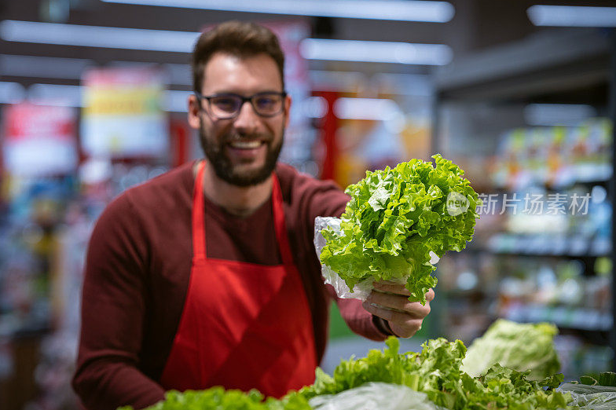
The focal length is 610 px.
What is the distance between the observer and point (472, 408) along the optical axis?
1.25 m

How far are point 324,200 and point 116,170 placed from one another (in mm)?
4841

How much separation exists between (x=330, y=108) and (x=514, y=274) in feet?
15.8

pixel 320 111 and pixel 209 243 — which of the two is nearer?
pixel 209 243

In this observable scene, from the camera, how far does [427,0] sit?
9.37m

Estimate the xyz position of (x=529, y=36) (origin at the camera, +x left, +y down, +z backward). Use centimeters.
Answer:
(-343, -261, -944)

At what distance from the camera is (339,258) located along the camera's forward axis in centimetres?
129

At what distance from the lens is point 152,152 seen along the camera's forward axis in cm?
630

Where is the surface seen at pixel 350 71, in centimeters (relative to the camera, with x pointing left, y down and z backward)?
(-92, -293, -1332)

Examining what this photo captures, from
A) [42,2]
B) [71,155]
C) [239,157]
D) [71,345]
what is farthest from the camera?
[42,2]

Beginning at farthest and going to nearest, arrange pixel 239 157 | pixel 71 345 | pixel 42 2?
1. pixel 42 2
2. pixel 71 345
3. pixel 239 157

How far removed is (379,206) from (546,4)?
913 centimetres

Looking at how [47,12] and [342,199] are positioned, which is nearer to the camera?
[342,199]

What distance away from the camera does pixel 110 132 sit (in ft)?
20.6

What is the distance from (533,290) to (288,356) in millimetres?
3119

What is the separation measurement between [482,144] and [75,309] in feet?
14.3

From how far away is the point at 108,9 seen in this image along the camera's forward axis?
32.7ft

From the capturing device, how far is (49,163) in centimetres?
733

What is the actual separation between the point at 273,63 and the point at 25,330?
5.07 meters

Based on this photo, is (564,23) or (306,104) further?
(564,23)

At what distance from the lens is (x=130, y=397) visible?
65.4 inches

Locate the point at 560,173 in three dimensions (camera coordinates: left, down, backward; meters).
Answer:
(-1.72, -0.22, -4.17)

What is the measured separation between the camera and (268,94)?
188 cm
